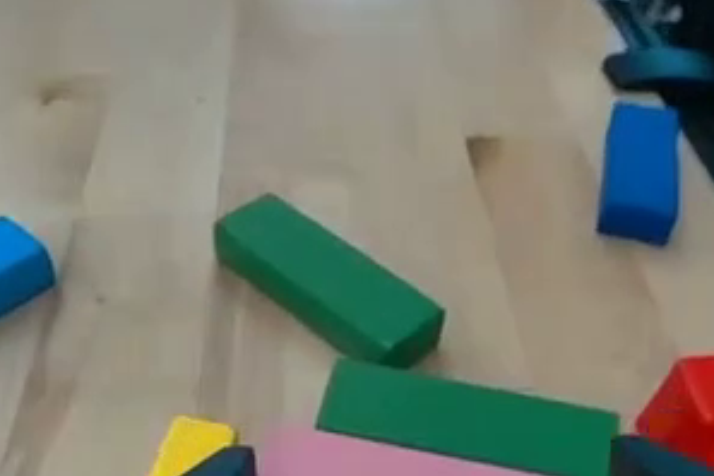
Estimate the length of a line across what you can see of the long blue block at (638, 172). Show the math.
Physical size: about 2.4 cm
Edge pixels: (605, 169), (677, 177)
Apparent size = sqrt((677 - 605)^2 + (177 - 169)^2) = 72 px
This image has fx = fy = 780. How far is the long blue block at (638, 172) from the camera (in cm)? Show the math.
Depth = focal length * physical size / apparent size = 780 * 2.4 / 72 = 26.0 cm
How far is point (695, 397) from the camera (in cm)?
17.8
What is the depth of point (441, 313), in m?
0.22
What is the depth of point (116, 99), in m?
0.32
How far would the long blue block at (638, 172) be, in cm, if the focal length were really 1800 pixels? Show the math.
Depth = focal length * physical size / apparent size = 1800 * 2.4 / 72 = 60.0 cm
